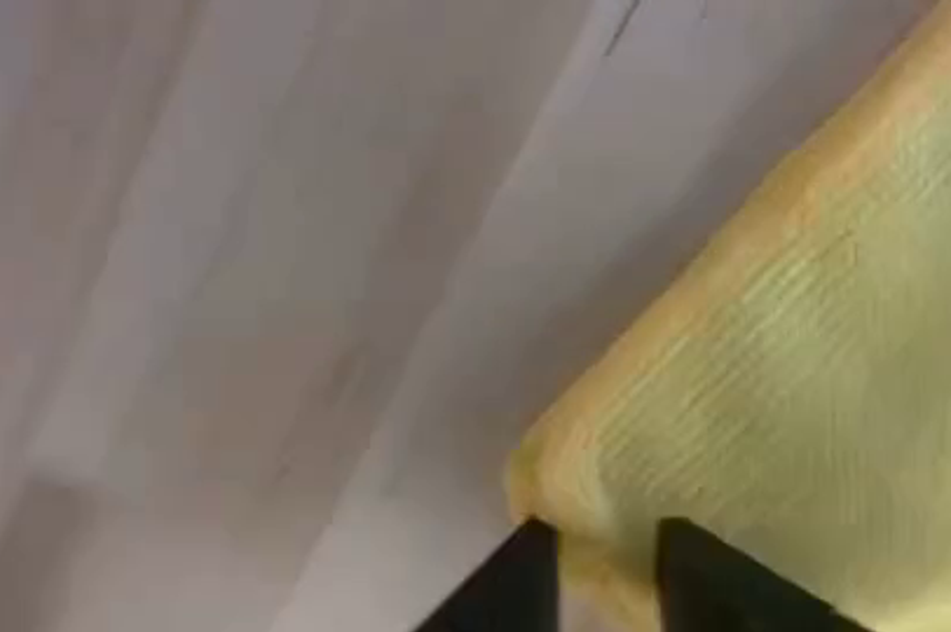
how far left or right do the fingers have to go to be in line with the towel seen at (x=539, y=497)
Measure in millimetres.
13 mm left or so.

